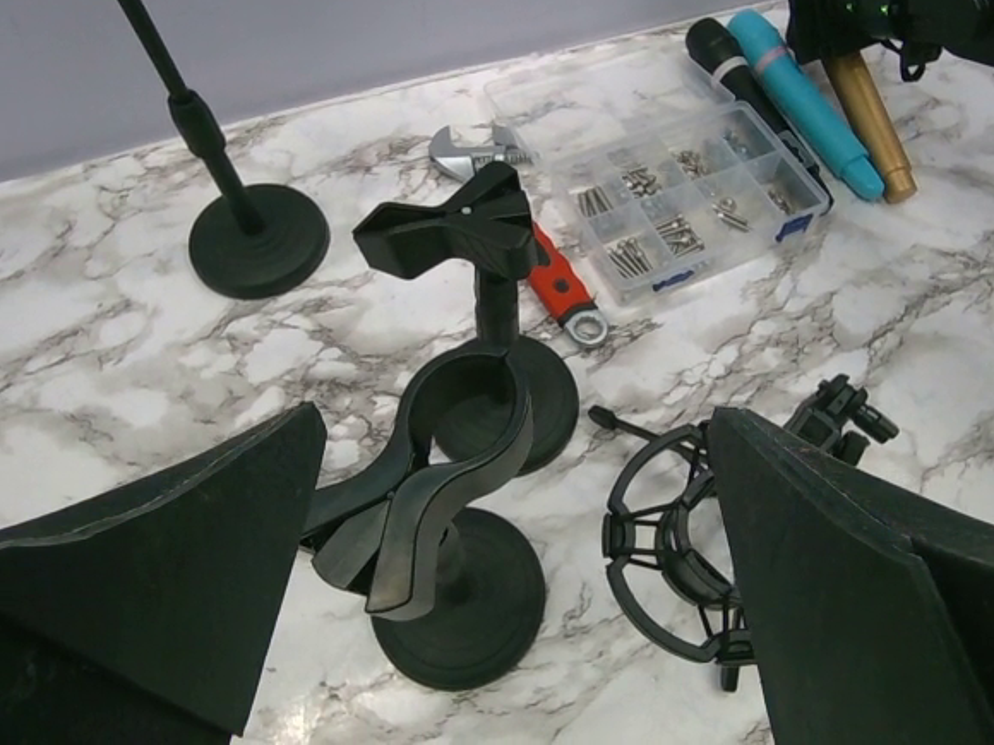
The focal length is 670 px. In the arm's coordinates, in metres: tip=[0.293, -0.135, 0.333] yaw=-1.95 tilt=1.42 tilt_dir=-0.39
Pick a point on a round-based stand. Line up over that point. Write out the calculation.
Round-based stand: pixel (473, 637)
Going straight down, the gripper lands at: (519, 631)
Offset right in the image ≈ -0.027 m
Offset up in the image ≈ -0.004 m
Image right, in the arm's axes = (cos(yaw), sin(yaw)) = (cos(-1.95), sin(-1.95)) = (-0.370, -0.929)
Image up, in the arm's axes = (-sin(yaw), cos(yaw)) = (0.929, -0.370)
Move = offset right · image right + offset up · image up = -0.027 · (-0.370, -0.929) + (-0.004) · (0.929, -0.370) = (0.006, 0.027) m
New position = tip + move = (0.293, -0.135) + (0.006, 0.027) = (0.299, -0.108) m
Length of the move = √(0.006² + 0.027²) = 0.028 m
Already lined up (within 0.02 m)? 0.028 ≥ 0.02, so no
